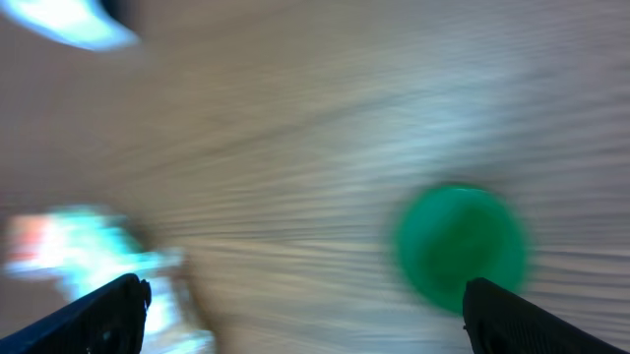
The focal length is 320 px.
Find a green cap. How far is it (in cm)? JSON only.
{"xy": [460, 236], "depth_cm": 22.0}
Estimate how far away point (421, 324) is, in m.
0.237
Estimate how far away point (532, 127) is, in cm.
20.7
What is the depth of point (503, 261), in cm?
21.1
